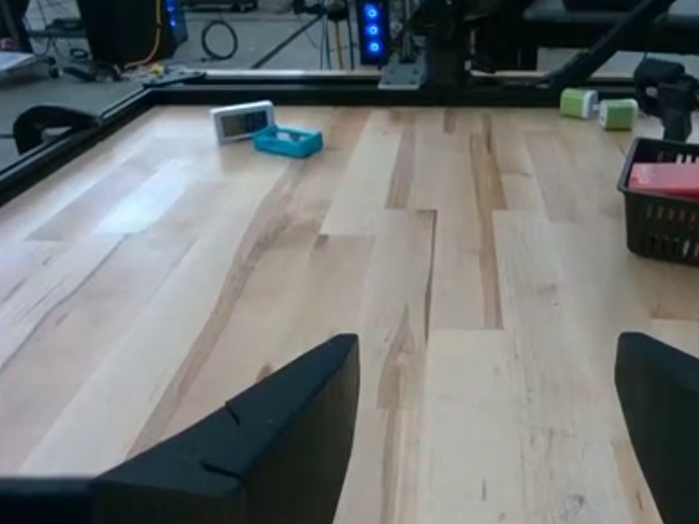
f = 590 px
### Who's farther from the camera here, pixel column 615, row 144 or pixel column 58, row 42?
Pixel column 58, row 42.

### Who's farther from the camera here, pixel column 408, row 521 or pixel column 366, row 87?
Pixel column 366, row 87.

### Who's farther from the camera here, pixel column 40, row 467 or pixel column 276, row 119?
Pixel column 276, row 119.

